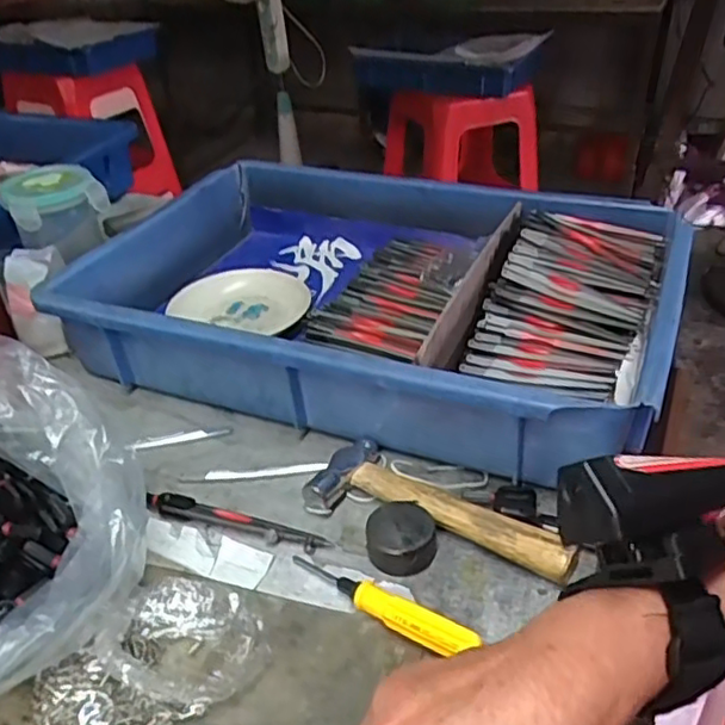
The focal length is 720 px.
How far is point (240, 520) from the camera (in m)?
0.424
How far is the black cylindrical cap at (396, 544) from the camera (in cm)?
40.3
